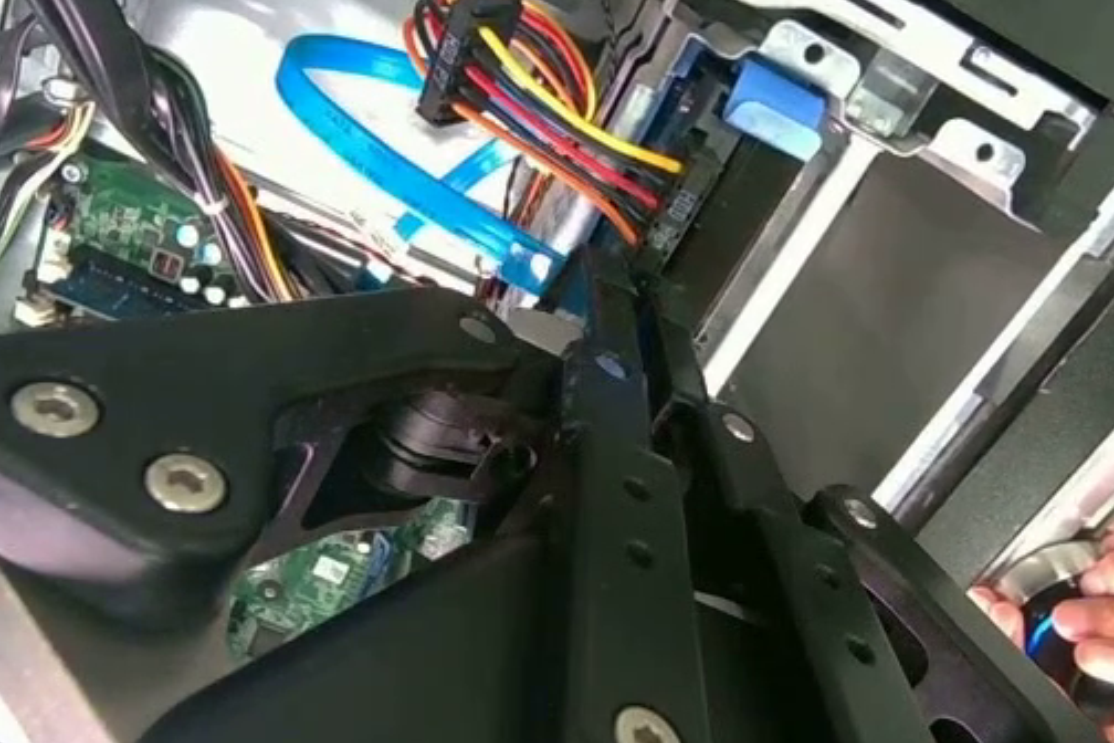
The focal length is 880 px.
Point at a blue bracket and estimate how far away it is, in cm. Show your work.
Location: (770, 109)
Endpoints: (732, 85), (819, 128)
Size in the image = √((819 − 732)² + (128 − 85)²) = 97 px
Real size ≈ 1.7 cm
Depth = focal length × real size / size in the image = 880 × 1.7 / 97 = 15.4 cm
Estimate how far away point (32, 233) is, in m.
0.314
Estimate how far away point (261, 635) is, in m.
0.392
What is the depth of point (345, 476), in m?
0.110
